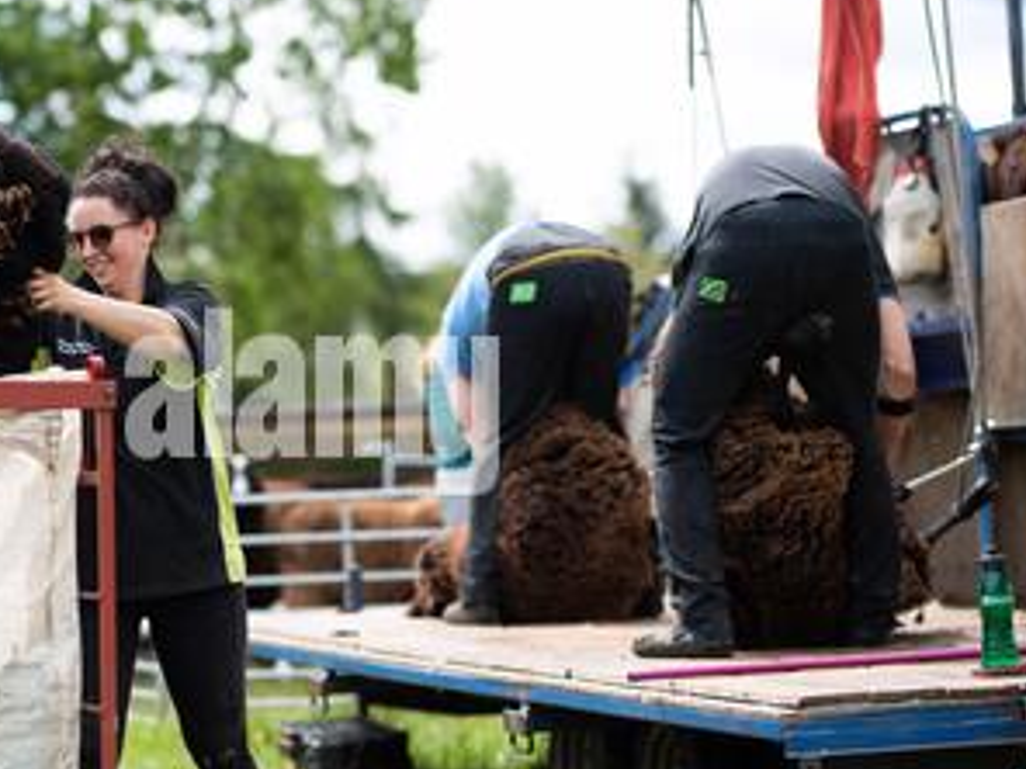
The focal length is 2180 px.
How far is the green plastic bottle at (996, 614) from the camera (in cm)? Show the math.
Opposite edges: (997, 554), (1000, 673)
Actual span ≈ 28.4 cm
Span in the image = √((1000 - 997)² + (673 - 554)²) = 119 px
Distance from the camera = focal length × actual span / span in the image = 2180 × 28.4 / 119 = 520.3 cm
